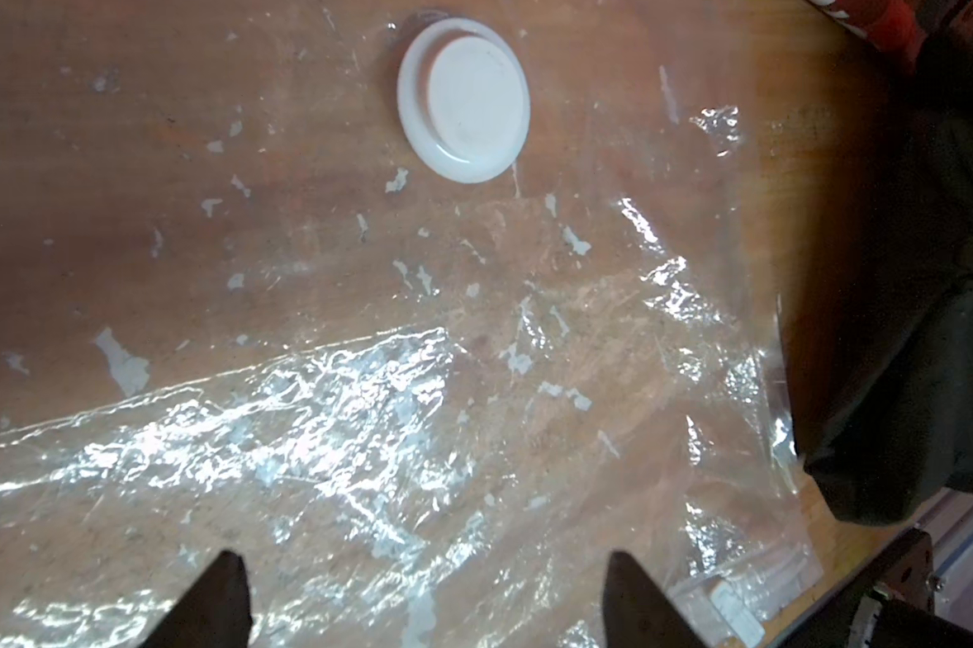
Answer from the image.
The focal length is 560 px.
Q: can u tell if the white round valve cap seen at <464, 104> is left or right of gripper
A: Right.
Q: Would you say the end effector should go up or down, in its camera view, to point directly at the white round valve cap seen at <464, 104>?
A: Up.
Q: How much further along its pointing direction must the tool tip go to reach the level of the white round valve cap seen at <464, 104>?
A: About 5.6 inches.
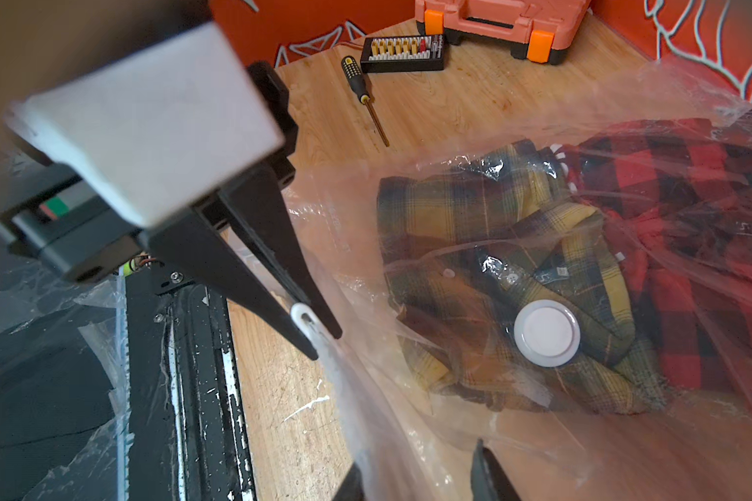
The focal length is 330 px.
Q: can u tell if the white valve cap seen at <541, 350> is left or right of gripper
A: Right.
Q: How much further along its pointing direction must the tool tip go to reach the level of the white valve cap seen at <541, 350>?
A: About 7.5 inches.
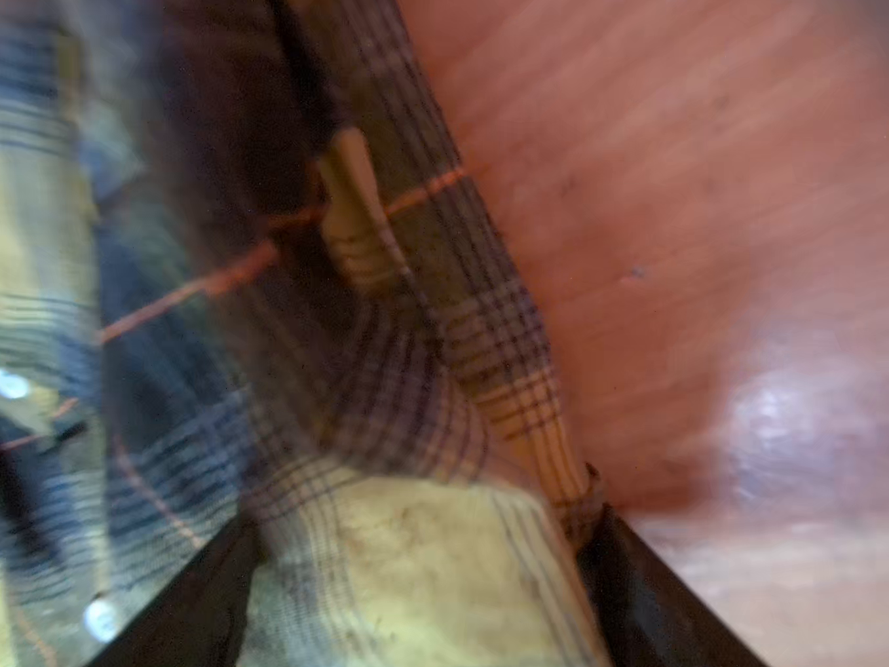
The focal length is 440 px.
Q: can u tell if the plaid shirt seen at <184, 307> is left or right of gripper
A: Left.
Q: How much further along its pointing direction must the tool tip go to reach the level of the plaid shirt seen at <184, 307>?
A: About 0.6 inches.
